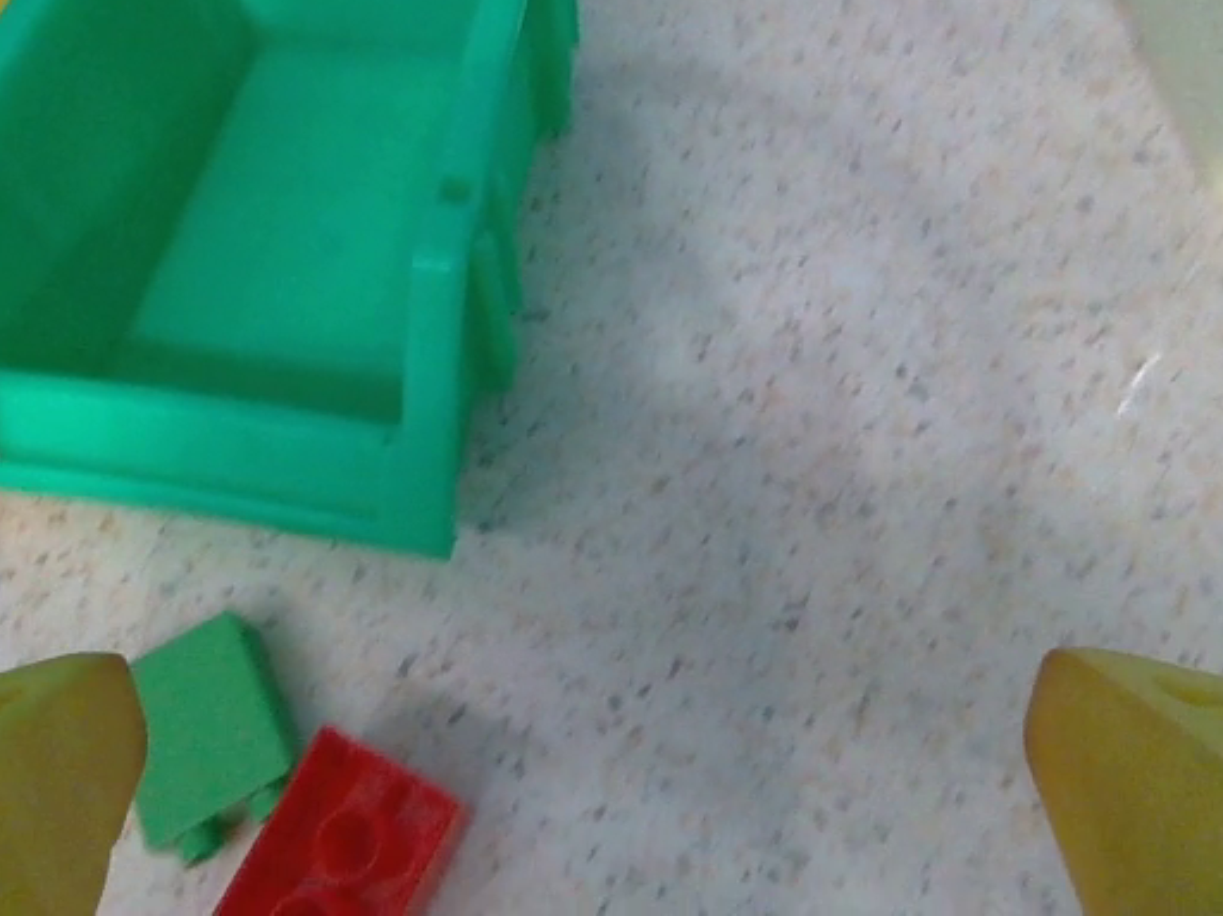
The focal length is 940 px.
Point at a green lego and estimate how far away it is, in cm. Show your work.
Location: (222, 743)
Edge pixels: (164, 644), (233, 817)
Size in the image = √((233 − 164)² + (817 − 644)²) = 186 px
Real size ≈ 3.9 cm
Distance from the camera = focal length × real size ÷ size in the image = 940 × 3.9 ÷ 186 = 19.7 cm
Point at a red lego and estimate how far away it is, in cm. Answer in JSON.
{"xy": [361, 833], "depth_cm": 17.7}
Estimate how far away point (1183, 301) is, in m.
0.244
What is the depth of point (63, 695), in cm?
8.1
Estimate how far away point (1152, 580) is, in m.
0.209
